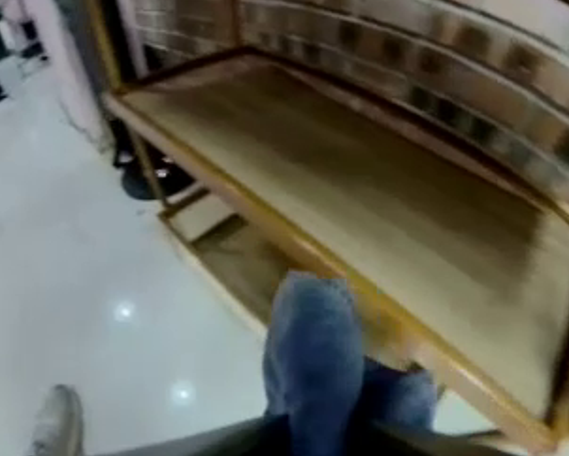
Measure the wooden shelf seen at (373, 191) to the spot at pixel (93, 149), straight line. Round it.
134 cm
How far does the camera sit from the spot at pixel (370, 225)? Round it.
25 cm
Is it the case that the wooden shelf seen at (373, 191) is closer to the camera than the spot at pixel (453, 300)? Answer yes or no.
No
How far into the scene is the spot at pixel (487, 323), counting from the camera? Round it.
18 cm
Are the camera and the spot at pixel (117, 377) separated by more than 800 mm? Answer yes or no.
No
